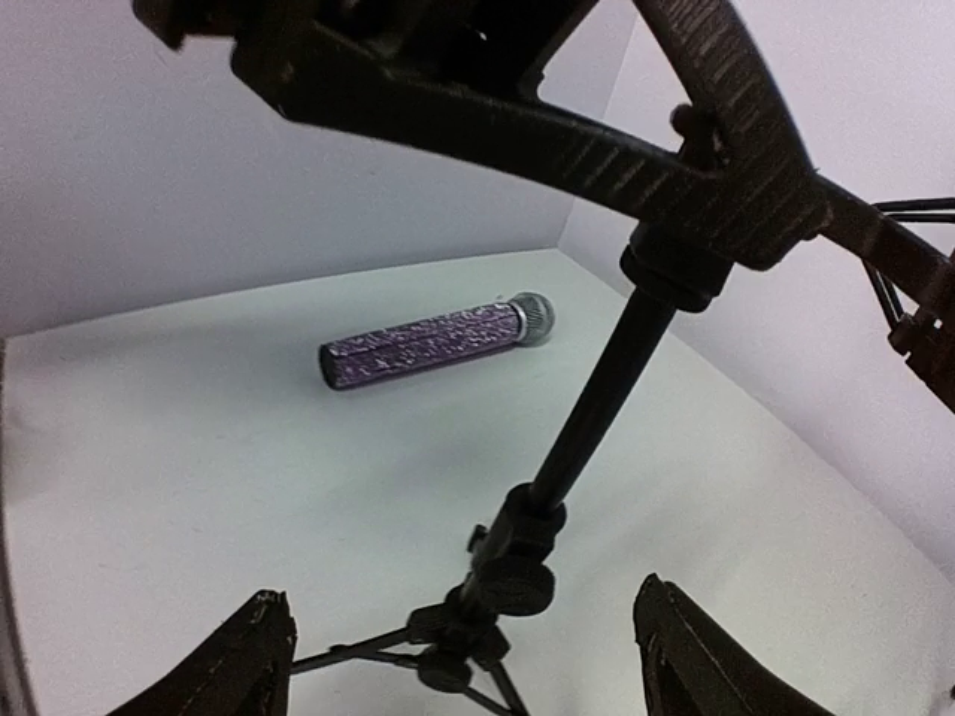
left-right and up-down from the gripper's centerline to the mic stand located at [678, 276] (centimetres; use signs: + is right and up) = +4, +6
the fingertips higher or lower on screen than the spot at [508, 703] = higher
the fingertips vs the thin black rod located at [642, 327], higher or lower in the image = lower
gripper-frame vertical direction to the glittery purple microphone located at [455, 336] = down
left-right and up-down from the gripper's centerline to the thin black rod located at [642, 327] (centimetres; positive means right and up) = +4, +5
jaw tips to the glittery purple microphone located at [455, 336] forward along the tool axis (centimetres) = 35
